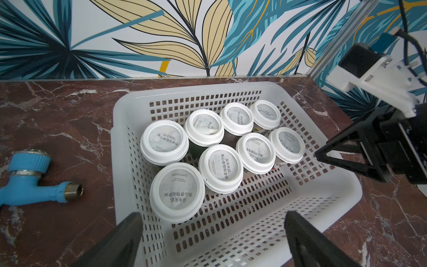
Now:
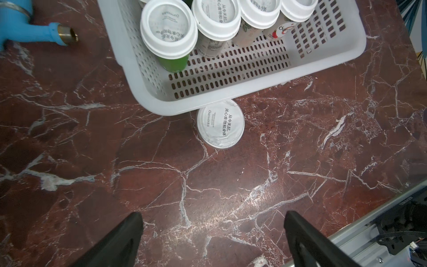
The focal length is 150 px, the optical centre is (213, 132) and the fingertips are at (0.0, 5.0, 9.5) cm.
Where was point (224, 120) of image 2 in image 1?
out of view
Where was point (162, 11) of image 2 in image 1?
[172, 173]
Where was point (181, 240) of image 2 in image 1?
out of view
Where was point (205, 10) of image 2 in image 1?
[211, 166]
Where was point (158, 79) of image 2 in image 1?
[160, 237]
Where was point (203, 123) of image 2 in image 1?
out of view
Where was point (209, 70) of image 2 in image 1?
[214, 208]
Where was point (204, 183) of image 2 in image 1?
out of view
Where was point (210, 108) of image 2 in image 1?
out of view
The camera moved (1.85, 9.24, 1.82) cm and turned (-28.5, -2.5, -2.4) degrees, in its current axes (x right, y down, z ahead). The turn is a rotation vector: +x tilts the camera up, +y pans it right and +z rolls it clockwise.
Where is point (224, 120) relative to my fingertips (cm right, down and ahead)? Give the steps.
Match in image 1: out of view, so can't triangulate
Depth ≈ 21.9 cm
Right of the camera = (x − centre x) × depth / focal length = (224 − 213) × 21.9 / 150 = 1.6 cm
Down from the camera = (y − centre y) × depth / focal length = (120 − 132) × 21.9 / 150 = -1.8 cm
From the fingertips = (right, down, depth) − fingertips = (1.6, -1.8, 21.9) − (0.0, 5.0, 9.5) = (1.6, -6.8, 12.4) cm
Would closing now pinch that exact spot? no
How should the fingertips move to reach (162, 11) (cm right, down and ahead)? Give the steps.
Match in image 1: (172, 173)
Lens distortion: small, but non-square pixels can throw off triangulation
Depth ≈ 19.2 cm
Right of the camera ≈ -6.5 cm
Down from the camera ≈ -14.6 cm
From the fingertips = (right, down, depth) − fingertips = (-6.5, -14.6, 19.2) − (0.0, 5.0, 9.5) = (-6.5, -19.6, 9.7) cm
Would closing now pinch that exact spot? no
